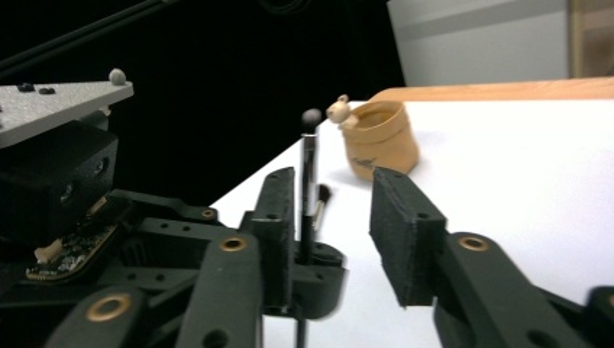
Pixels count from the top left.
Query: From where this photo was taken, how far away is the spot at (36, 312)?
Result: It's roughly 9.6 cm from the lens.
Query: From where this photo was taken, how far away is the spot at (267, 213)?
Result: It's roughly 8.2 cm from the lens.
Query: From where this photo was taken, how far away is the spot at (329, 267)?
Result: It's roughly 13.0 cm from the lens.
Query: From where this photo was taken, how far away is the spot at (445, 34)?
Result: It's roughly 142.8 cm from the lens.
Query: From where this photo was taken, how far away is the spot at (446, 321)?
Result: It's roughly 7.0 cm from the lens.
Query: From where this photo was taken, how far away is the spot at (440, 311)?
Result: It's roughly 7.3 cm from the lens.
